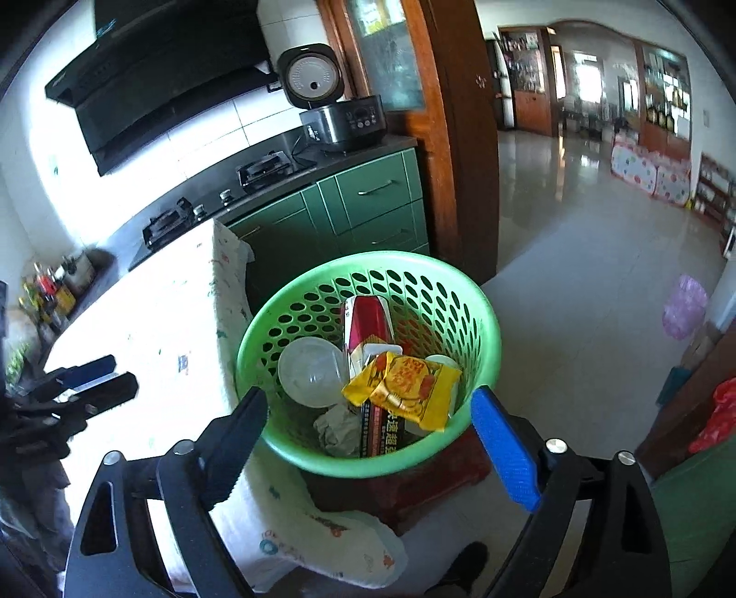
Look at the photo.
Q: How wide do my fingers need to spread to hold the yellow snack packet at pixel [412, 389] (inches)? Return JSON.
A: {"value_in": 2.9}
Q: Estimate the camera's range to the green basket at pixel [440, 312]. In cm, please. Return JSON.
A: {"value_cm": 34.9}
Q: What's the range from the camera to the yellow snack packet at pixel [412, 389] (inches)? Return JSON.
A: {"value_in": 8.4}
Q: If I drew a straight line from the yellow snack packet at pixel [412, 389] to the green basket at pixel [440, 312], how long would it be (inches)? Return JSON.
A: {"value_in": 6.3}
